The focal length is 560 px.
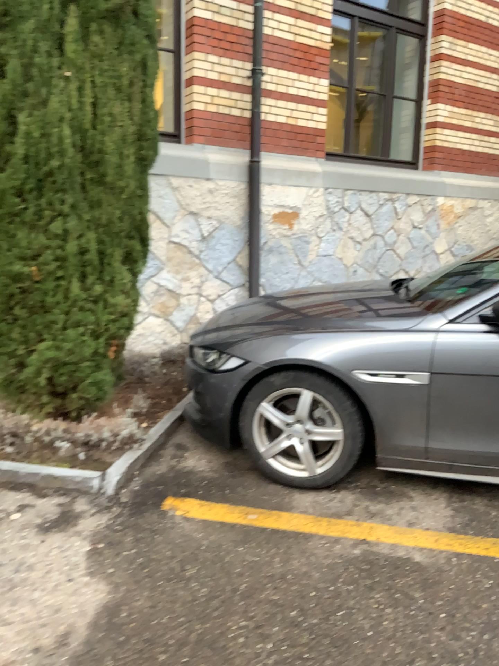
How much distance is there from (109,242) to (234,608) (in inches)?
79.8

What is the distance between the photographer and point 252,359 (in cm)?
281

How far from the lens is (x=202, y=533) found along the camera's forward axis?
2.47m

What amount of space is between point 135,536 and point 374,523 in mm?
1082

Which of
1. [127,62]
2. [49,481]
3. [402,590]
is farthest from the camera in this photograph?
[127,62]

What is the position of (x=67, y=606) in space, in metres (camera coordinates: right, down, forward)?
(-0.65, 1.01, 2.00)

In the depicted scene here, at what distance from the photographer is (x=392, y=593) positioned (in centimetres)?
210

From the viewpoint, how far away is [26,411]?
3150 millimetres

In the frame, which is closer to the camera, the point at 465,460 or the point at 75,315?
the point at 465,460

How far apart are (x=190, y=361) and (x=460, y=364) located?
1.39m

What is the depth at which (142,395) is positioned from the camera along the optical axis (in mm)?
3699

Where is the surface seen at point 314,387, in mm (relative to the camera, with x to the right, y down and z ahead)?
(326, 306, 2752)

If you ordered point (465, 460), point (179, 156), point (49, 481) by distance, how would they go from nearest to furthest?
point (465, 460), point (49, 481), point (179, 156)

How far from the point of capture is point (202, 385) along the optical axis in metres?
2.99

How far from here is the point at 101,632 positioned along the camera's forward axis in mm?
1877

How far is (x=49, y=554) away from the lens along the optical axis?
7.54 feet

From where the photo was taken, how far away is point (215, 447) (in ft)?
10.8

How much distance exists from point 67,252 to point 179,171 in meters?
2.25

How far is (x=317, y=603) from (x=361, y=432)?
0.99 m

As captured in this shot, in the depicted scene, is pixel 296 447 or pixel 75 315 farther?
pixel 75 315

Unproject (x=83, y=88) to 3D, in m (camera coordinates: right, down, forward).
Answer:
(-0.85, -1.23, 2.88)

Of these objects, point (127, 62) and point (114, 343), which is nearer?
point (127, 62)

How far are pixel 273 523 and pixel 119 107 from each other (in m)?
2.27
